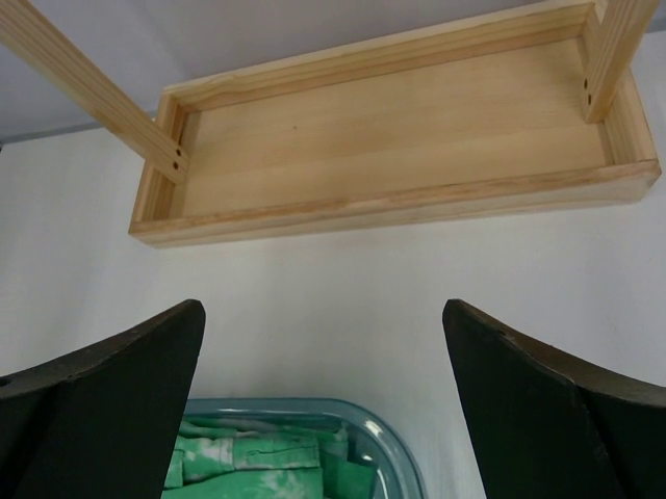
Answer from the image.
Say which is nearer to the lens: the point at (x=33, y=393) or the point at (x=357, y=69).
the point at (x=33, y=393)
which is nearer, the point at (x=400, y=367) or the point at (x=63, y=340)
the point at (x=400, y=367)
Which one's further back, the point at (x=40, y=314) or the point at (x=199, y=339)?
the point at (x=40, y=314)
